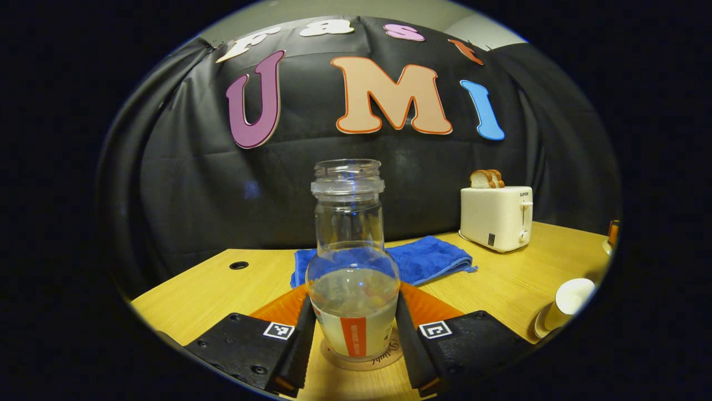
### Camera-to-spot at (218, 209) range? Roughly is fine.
42 centimeters

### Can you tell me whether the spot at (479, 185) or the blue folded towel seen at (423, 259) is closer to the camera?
the blue folded towel seen at (423, 259)

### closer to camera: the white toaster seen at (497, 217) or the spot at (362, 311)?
the spot at (362, 311)

